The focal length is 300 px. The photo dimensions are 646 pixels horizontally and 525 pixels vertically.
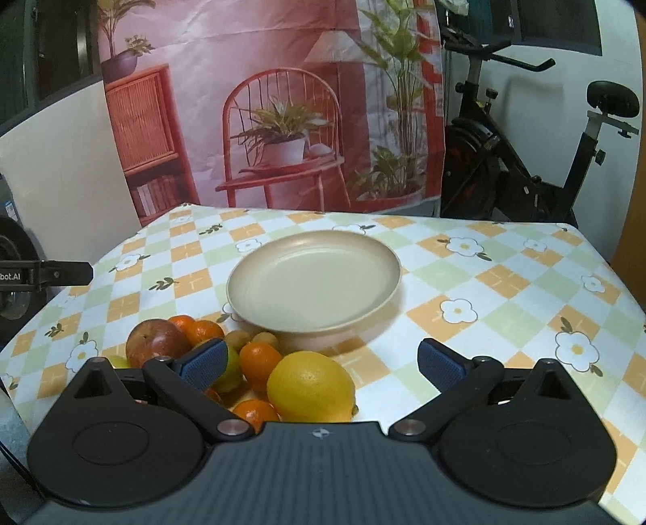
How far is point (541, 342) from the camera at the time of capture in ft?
0.752

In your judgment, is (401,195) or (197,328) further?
(401,195)

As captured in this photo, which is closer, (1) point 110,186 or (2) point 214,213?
(2) point 214,213

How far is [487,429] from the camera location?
0.050 metres

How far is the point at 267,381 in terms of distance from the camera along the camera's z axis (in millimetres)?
219

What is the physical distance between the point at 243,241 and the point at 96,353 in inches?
11.24

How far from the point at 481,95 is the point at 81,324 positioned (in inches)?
59.89

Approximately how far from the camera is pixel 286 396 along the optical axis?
0.603 ft

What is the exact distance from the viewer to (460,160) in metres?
1.203

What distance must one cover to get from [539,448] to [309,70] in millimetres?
1042

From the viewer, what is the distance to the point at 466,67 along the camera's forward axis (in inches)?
40.18

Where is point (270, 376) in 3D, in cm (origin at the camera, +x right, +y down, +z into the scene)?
(-3.5, 7.7, 19.9)

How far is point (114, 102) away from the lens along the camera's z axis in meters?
0.626

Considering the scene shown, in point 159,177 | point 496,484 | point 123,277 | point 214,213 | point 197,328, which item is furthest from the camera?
point 159,177

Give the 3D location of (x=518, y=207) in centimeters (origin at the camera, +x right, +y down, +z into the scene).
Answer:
(81.2, -24.2, 103.2)

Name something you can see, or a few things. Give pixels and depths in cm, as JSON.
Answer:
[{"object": "empty beige plate", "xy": [315, 278], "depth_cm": 36.0}]

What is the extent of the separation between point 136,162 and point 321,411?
0.889 meters

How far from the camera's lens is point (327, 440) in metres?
0.053
